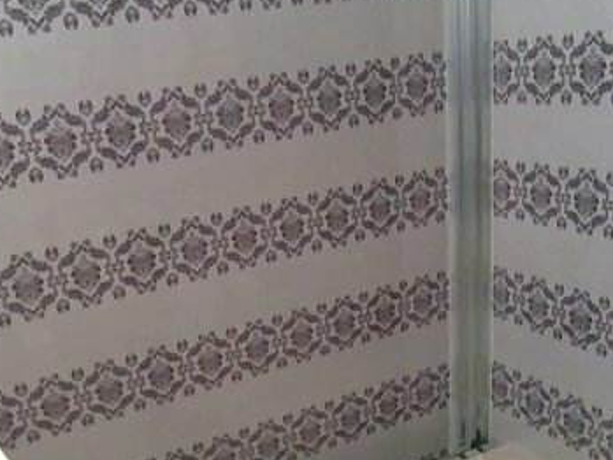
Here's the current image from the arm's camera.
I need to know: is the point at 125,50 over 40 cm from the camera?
Yep
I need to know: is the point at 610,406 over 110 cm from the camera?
Nope
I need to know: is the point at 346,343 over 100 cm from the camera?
Nope
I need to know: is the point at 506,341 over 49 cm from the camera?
Yep
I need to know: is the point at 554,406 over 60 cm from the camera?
Yep
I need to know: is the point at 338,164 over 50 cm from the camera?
Yep
